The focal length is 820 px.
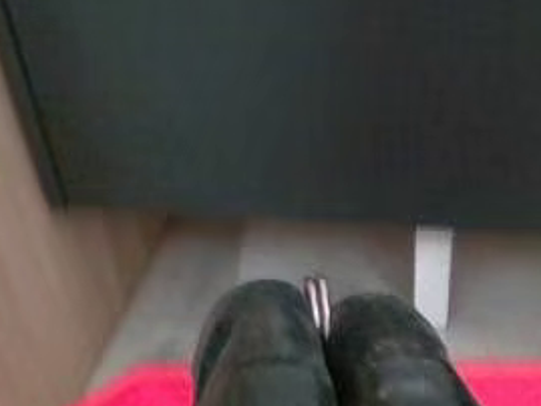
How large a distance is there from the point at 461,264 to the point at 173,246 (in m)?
0.378

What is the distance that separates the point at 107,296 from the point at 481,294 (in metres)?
0.441

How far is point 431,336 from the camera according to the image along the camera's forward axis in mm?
82

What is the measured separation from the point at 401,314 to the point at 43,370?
0.774 metres

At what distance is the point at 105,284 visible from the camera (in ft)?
3.026

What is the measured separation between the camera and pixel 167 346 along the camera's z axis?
37.12 inches

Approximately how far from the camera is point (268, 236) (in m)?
1.086

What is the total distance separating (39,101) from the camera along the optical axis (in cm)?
72.6

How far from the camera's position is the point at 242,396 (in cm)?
6.5

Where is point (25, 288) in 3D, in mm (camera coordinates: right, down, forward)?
(-231, 82, 766)

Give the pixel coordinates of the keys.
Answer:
(314, 288)

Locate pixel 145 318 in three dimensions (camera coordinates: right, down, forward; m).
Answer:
(-0.153, 0.143, 0.986)

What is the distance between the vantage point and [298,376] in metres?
0.067

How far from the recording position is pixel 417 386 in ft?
0.228
